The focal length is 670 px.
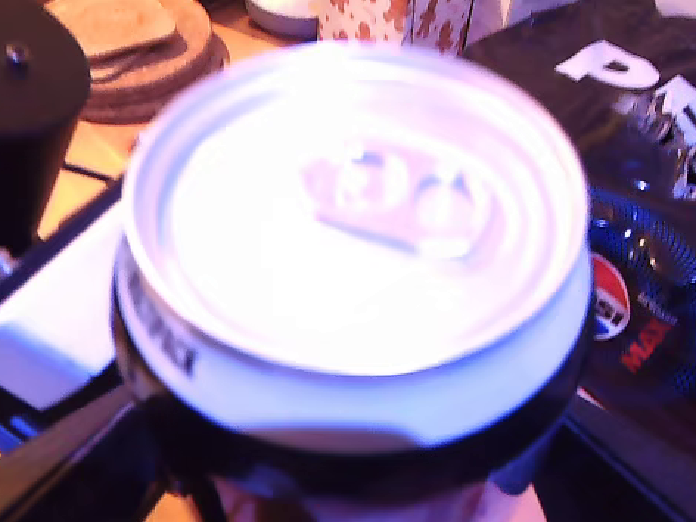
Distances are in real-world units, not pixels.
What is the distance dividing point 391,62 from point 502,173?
0.025 meters

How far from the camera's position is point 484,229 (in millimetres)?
81

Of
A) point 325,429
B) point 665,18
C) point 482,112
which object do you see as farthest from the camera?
point 665,18

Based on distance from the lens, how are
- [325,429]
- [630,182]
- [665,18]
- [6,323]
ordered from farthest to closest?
[665,18] > [630,182] > [6,323] > [325,429]

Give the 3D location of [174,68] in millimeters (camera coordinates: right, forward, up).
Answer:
(-161, 613, 179)

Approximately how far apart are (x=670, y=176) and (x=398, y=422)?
1.282 ft

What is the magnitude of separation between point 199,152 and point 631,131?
15.59 inches

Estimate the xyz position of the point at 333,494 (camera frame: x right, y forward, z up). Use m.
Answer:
(-0.002, 0.072, -0.025)

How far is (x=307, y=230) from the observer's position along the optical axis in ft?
0.262

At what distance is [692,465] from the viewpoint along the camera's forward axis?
9.5 cm

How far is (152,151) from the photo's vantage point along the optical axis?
0.274 ft

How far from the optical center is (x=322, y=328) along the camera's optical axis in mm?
72

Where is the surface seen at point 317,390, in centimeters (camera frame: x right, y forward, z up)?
(-0.3, 6.9, -1.3)

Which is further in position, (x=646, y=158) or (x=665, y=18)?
(x=665, y=18)

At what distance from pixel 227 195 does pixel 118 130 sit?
56.7cm

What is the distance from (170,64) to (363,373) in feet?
1.991

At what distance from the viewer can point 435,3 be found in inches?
23.14

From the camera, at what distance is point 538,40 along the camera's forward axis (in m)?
0.501

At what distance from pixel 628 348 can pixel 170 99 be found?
17.59 inches

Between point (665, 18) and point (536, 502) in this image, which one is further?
point (665, 18)

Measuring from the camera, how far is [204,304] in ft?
0.236

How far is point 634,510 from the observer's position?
9.3 centimetres

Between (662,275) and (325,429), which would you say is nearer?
(325,429)
